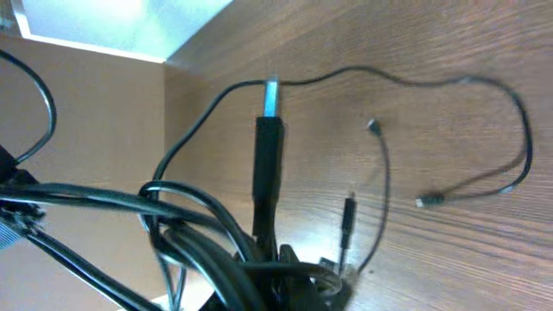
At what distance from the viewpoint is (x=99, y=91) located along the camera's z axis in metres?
0.870

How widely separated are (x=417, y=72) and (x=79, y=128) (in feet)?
3.010

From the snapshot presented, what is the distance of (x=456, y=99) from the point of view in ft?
0.836

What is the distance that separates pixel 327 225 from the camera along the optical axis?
0.381 meters

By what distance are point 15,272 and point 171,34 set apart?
761mm

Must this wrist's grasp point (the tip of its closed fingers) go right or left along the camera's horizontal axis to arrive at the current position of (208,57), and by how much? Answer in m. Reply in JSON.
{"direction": "left", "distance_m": 0.152}

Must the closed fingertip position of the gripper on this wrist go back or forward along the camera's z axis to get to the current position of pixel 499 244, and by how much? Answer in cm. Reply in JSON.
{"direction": "forward", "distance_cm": 13.7}

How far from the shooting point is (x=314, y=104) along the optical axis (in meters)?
0.394

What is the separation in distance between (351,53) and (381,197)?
17.7 cm

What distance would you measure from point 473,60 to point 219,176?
0.497 m

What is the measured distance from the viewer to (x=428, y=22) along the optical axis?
0.273 m

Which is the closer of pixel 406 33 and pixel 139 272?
pixel 406 33

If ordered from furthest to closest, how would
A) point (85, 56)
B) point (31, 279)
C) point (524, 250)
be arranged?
1. point (85, 56)
2. point (31, 279)
3. point (524, 250)

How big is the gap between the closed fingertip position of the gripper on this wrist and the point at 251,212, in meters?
0.440

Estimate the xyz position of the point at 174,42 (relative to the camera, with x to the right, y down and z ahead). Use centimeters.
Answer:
(-29.3, -32.8, 81.7)

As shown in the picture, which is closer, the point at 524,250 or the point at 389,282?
the point at 524,250

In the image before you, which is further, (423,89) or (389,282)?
(389,282)

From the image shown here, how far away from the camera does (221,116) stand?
60.7 centimetres

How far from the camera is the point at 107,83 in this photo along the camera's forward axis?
2.898 ft

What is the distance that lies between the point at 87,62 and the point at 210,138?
531 mm

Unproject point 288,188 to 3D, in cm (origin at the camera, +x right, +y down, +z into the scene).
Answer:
(2.2, 5.4, 44.2)

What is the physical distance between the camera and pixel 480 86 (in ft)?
0.786

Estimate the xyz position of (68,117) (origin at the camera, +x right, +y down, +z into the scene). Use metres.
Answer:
(-0.608, -0.109, 0.822)

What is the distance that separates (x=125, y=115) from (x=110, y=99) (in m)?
0.064

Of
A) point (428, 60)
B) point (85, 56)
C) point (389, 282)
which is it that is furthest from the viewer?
point (85, 56)

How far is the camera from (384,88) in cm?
31.0

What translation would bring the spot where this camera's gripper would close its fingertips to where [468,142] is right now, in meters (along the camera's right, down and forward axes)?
(0.174, -0.046, 0.153)
